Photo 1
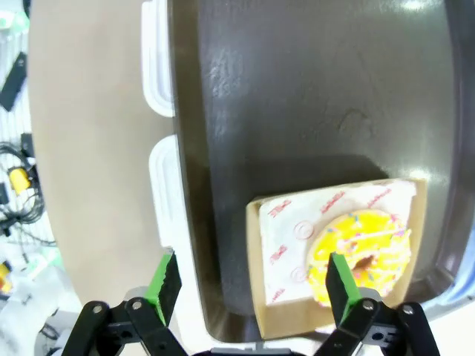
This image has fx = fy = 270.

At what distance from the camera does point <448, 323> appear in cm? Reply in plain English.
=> Estimated at 63.9 centimeters.
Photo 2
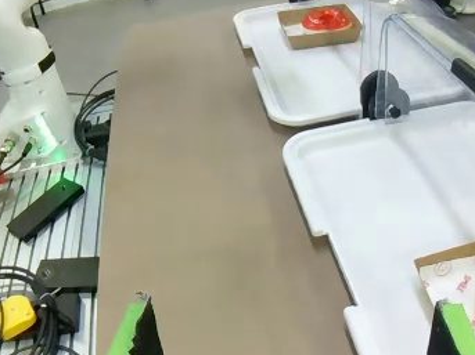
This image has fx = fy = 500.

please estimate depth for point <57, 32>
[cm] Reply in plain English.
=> Point <57, 32> sits about 383.8 centimeters away.
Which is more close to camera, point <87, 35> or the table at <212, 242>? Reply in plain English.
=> Should be the table at <212, 242>.
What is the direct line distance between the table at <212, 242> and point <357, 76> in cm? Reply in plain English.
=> Looks like 39.1 centimeters.
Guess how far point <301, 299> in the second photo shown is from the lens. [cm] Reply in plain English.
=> Close to 47.8 centimeters.
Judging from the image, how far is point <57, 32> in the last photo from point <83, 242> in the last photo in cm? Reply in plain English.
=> About 352.4 centimeters.
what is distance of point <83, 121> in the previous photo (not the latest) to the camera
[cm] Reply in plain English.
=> Point <83, 121> in the previous photo (not the latest) sits about 38.3 centimeters away.
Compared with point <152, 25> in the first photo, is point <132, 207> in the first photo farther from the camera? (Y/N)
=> Y.
